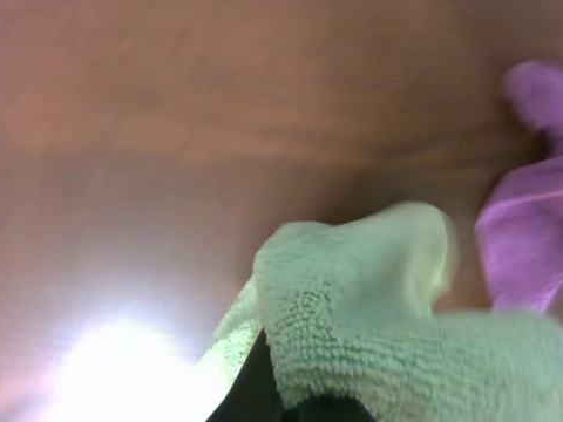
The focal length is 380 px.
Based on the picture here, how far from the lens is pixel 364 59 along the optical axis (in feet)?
0.991

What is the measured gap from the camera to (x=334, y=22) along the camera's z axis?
0.994 ft

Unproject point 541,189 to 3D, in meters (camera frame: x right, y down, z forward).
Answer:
(0.189, -0.016, 0.273)

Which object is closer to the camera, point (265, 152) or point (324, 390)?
point (324, 390)

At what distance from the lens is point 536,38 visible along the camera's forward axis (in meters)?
0.304

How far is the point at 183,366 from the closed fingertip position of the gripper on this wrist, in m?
0.230

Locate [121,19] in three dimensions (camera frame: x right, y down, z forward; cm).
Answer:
(-12.8, -15.3, 30.1)

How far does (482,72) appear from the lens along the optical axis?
0.303m

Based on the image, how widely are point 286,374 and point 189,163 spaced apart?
0.251m

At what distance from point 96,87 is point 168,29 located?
0.239ft

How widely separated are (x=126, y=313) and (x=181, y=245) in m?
0.068

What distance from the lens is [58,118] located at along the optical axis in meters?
0.299

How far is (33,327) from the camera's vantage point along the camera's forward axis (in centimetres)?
29.4

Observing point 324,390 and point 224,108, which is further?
point 224,108

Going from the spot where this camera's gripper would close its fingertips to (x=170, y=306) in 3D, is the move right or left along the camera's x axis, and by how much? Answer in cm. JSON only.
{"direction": "left", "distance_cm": 8.6}

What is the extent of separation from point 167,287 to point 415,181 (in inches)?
8.35

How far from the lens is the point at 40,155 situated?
298 millimetres

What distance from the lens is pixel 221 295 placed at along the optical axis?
0.296 meters

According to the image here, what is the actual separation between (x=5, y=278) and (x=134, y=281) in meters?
0.100

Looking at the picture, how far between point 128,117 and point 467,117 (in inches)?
10.60

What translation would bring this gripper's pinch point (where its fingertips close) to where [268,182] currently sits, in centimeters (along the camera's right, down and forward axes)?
(-1.1, -5.7, 20.4)

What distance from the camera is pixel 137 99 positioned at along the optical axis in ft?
0.984

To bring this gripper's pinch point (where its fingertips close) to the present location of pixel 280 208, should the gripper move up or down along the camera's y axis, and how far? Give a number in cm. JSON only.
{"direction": "up", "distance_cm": 3.7}

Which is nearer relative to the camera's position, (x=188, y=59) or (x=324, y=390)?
(x=324, y=390)

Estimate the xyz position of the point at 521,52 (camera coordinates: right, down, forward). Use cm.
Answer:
(19.5, -12.9, 30.4)
